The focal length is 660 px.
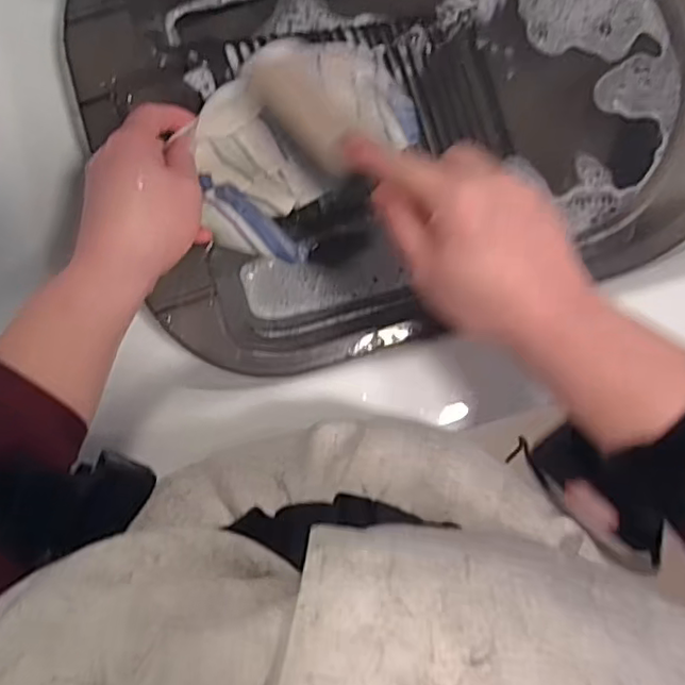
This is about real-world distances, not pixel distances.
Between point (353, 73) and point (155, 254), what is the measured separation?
0.226 m

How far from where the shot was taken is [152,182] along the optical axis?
0.342 m

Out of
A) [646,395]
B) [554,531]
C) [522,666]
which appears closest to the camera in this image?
[522,666]

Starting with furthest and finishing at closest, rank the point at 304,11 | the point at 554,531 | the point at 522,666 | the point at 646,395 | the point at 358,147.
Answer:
the point at 304,11 → the point at 358,147 → the point at 554,531 → the point at 646,395 → the point at 522,666

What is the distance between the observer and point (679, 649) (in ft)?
0.613

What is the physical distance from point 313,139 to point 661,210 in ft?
0.889

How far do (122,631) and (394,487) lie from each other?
0.168m

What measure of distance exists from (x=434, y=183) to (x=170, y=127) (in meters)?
0.179

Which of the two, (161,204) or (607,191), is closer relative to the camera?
(161,204)

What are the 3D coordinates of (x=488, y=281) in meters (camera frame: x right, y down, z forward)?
(0.071, -0.031, 0.331)

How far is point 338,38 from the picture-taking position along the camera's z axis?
480mm

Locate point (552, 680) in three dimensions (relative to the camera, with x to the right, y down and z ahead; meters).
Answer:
(0.048, 0.077, 0.165)

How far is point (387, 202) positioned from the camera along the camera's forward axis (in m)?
0.368

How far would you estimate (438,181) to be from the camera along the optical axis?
342 mm

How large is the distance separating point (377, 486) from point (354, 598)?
0.459 ft

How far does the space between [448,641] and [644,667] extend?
0.049 m

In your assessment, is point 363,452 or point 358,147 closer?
point 363,452

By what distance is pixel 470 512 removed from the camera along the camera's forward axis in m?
0.310

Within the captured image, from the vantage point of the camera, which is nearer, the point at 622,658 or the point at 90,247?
the point at 622,658

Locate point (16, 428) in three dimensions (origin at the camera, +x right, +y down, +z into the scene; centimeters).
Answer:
(-14.7, 3.8, 29.2)

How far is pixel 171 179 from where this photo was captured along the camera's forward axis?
0.349 meters

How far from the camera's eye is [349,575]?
17.3 centimetres

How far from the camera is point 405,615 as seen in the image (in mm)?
169
